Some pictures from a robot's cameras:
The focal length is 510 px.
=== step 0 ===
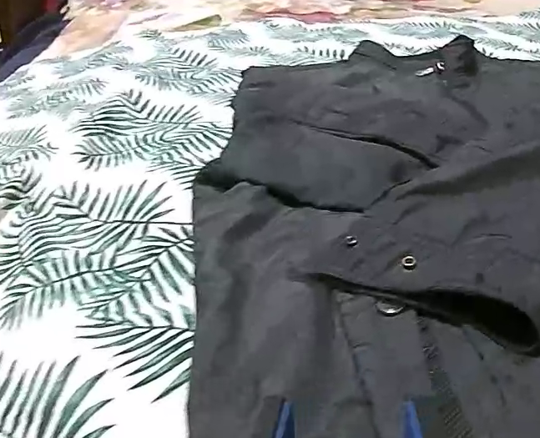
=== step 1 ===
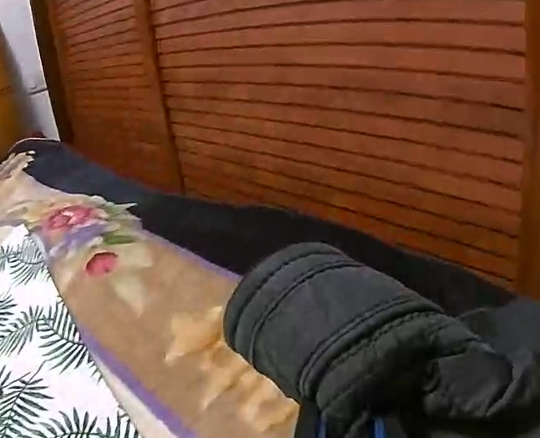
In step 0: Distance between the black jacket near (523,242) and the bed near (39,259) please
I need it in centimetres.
That's roughly 30.6 centimeters.

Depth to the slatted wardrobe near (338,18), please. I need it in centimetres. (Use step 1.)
I'd say 50.7 centimeters.

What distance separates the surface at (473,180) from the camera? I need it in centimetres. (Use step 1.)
The depth is 45.5 centimeters.

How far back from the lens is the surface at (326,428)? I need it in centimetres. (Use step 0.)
I'd estimate 17.7 centimeters.

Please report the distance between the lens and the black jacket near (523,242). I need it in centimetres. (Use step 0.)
Approximately 25.0 centimeters.

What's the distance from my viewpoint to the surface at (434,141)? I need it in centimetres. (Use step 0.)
Around 38.9 centimeters.

